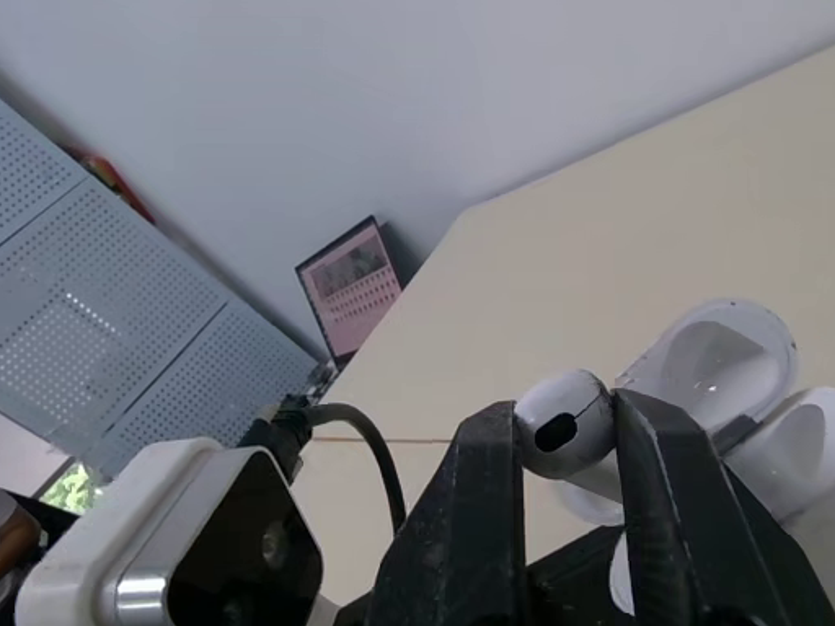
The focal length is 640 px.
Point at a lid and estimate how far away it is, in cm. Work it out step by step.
Location: (723, 364)
Opposite edges: (673, 327), (763, 417)
Size in the image = √((763 - 673)² + (417 - 327)²) = 127 px
Actual size ≈ 2.0 cm
Distance from the camera = focal length × actual size / size in the image = 640 × 2.0 / 127 = 10.1 cm
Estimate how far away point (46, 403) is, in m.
1.20
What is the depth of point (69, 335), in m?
1.22
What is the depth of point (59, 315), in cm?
121.5
